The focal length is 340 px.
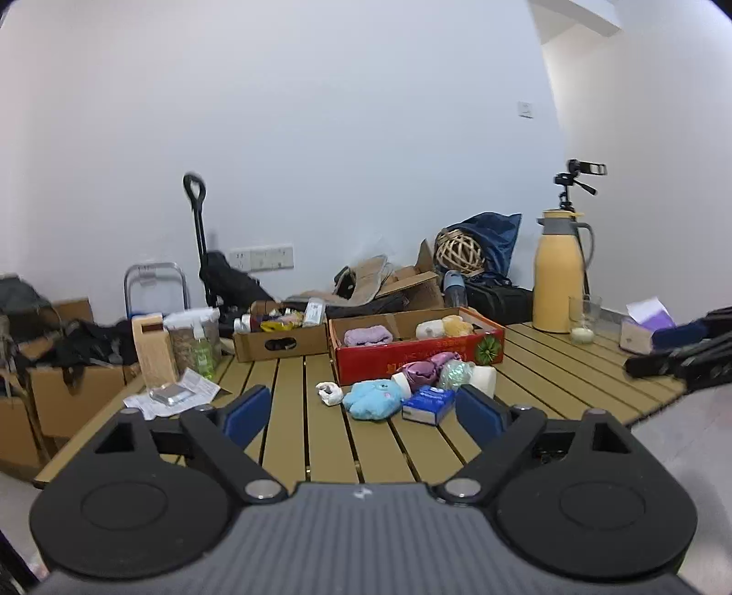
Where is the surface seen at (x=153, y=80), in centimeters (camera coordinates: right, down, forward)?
(-92.1, -97.9, 102.7)

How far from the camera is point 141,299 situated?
119.9cm

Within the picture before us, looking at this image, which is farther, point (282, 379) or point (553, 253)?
point (553, 253)

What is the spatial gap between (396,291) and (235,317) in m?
0.47

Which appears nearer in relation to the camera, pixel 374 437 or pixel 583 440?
pixel 583 440

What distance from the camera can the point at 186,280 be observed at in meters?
1.22

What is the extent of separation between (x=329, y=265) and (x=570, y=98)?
2532 mm

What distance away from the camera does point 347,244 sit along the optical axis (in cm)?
131.7

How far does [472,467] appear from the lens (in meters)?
0.07

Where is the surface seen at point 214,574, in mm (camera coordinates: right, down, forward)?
(-22, 40, 35)

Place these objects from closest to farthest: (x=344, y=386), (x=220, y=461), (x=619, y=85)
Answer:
1. (x=220, y=461)
2. (x=344, y=386)
3. (x=619, y=85)

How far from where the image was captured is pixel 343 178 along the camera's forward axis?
49.93 inches

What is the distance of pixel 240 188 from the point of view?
120.8 cm

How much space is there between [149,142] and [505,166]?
1558 millimetres

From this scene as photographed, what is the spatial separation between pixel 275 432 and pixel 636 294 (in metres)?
2.31

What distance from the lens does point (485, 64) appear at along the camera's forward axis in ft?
4.16

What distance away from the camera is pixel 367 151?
126.6 centimetres

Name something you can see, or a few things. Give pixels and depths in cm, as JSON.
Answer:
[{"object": "red box", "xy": [374, 365], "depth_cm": 57.8}]
